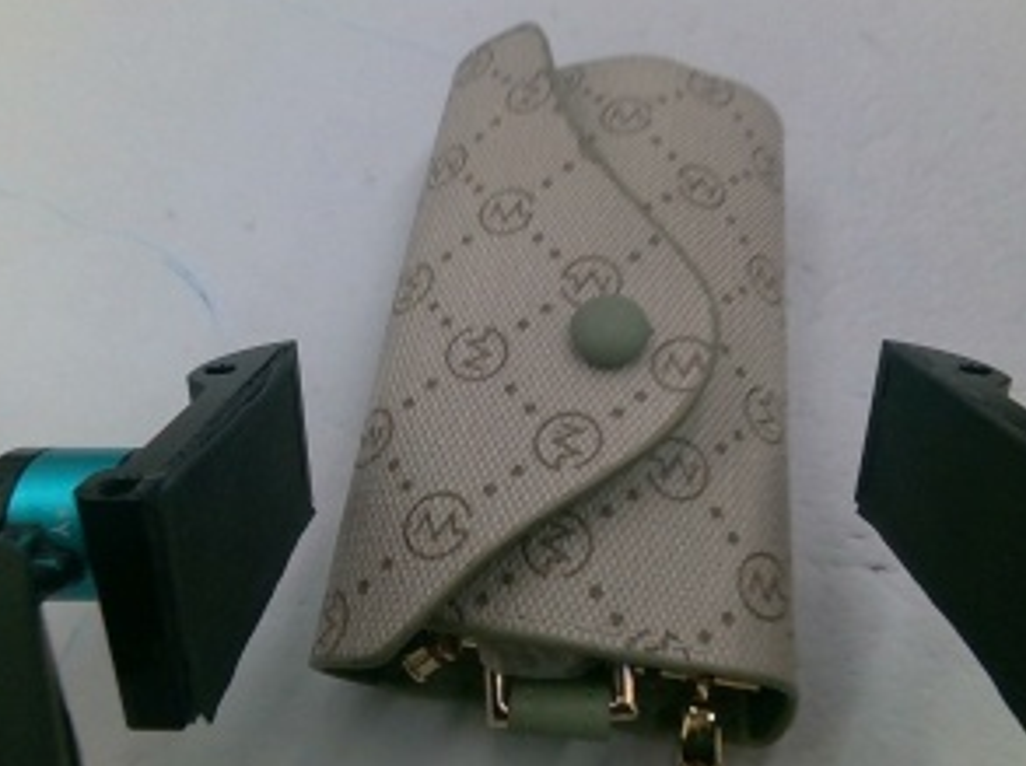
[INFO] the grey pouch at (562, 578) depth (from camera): 9 cm
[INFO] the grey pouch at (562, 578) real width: 6 cm
